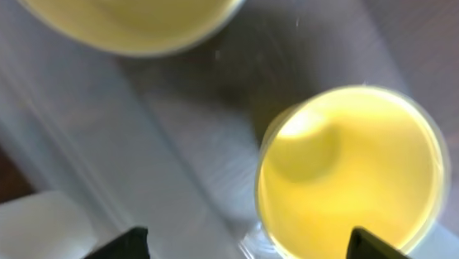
**Question:** Relative to my fingertips, how far to the side is the yellow cup at x=352, y=172? Tell me briefly.
**Answer:** Should be 6.9 centimeters to the right.

**Question:** fingertips to the yellow cup at x=352, y=172, forward component along the gripper's pointing direction only? Tell me briefly.
**Answer:** Roughly 7.4 centimeters ahead of the tips.

